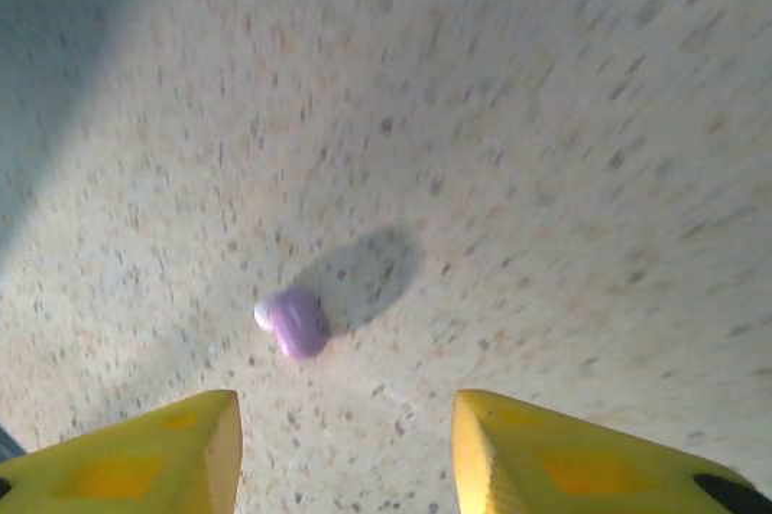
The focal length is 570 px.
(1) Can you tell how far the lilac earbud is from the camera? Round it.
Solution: It's about 17 cm away.
